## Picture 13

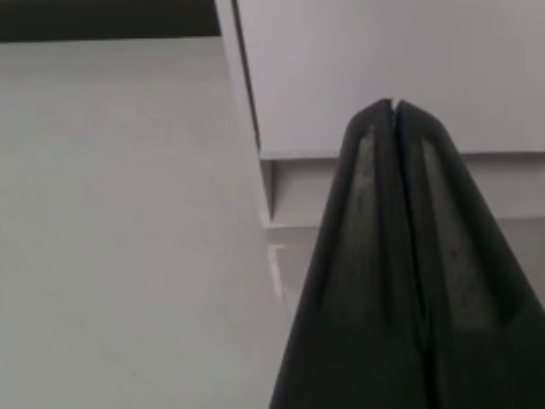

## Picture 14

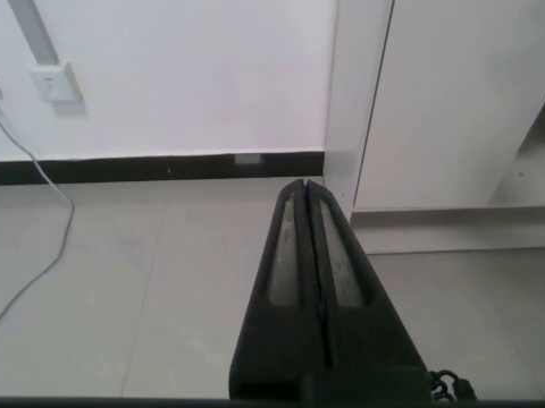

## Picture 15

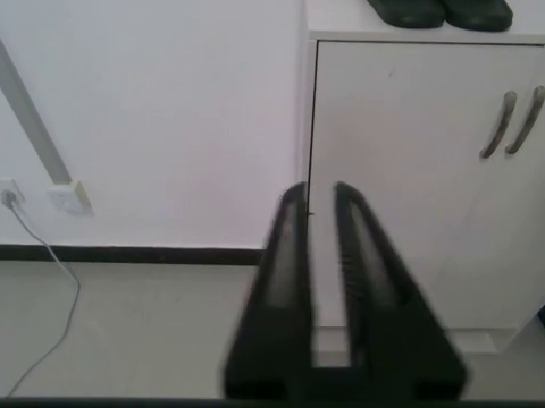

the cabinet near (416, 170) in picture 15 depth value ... 454 mm
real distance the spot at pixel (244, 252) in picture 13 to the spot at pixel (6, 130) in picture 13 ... 272 mm
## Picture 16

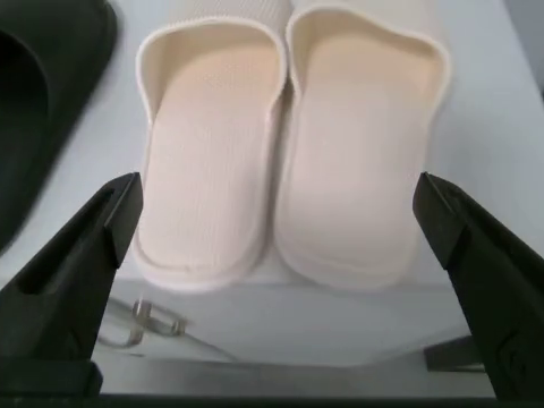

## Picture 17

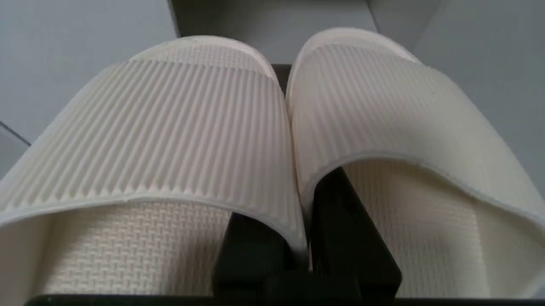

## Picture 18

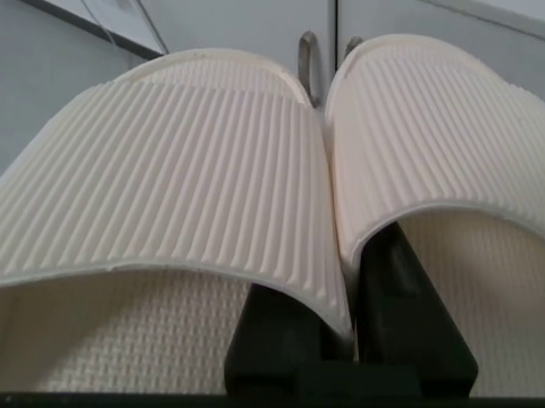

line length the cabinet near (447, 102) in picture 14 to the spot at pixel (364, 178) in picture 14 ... 150 mm
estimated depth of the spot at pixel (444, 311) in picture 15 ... 680 mm
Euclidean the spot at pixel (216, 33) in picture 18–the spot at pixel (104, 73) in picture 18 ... 580 mm
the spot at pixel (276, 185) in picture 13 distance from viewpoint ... 612 mm
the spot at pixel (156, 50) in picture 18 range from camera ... 871 mm
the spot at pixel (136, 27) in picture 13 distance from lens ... 702 mm
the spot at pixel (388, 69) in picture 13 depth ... 401 mm
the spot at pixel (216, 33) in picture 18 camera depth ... 691 mm
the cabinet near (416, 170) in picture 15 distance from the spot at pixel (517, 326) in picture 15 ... 501 mm
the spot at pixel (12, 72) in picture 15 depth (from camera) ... 659 mm
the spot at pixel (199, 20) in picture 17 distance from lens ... 411 mm
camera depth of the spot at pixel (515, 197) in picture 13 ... 592 mm
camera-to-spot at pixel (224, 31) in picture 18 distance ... 669 mm
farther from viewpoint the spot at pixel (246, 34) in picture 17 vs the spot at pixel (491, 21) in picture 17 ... The spot at pixel (246, 34) in picture 17
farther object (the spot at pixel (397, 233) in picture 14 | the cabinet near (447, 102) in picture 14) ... The spot at pixel (397, 233) in picture 14
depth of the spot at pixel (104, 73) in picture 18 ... 1119 mm
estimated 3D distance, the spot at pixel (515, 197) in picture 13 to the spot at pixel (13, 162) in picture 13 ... 475 mm
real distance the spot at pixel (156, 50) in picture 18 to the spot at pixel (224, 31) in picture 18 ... 274 mm
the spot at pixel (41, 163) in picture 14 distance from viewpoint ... 791 mm
